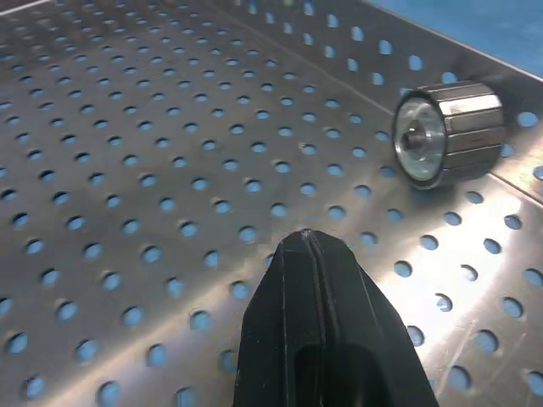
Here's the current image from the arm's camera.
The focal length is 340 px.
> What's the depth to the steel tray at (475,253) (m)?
Its depth is about 0.127 m.
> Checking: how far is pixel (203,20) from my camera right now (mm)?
I'd estimate 225 mm.
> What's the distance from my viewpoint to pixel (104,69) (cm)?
Looks like 19.7 cm.
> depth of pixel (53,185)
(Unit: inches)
Looks like 5.9 in.
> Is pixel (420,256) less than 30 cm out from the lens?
Yes
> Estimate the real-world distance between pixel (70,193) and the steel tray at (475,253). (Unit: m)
About 0.169 m apart.
